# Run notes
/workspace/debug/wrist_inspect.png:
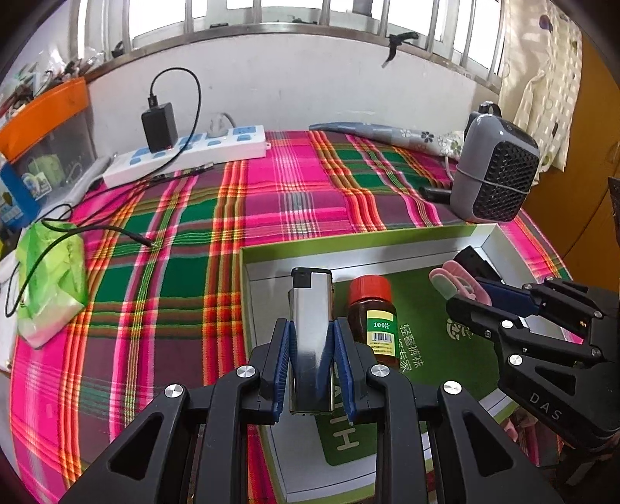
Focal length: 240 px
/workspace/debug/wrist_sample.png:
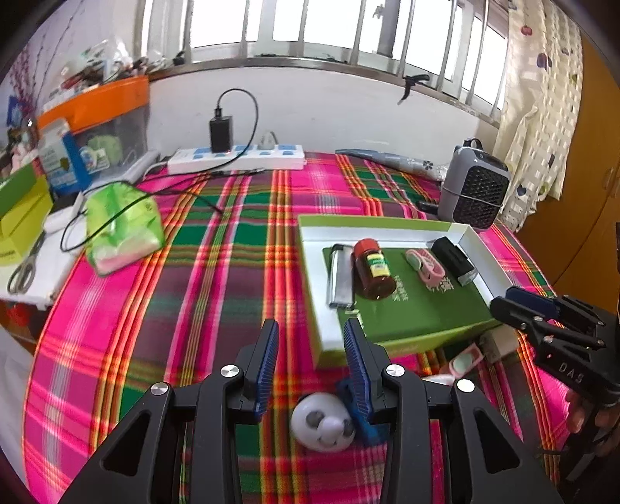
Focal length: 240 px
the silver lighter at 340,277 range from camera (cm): 21.7
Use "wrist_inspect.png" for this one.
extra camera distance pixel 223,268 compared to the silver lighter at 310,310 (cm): 5.4
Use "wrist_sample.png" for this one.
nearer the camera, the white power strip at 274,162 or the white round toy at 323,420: white round toy
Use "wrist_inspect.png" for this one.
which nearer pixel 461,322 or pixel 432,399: pixel 432,399
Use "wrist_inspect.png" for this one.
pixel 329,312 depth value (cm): 12.1
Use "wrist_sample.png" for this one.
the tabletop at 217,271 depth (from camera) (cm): 22.1
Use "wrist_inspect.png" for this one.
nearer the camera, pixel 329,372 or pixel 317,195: pixel 329,372
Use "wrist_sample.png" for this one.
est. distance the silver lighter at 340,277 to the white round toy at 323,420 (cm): 12.8
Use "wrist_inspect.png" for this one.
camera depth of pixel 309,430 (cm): 10.7
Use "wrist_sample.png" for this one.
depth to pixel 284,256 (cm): 24.5
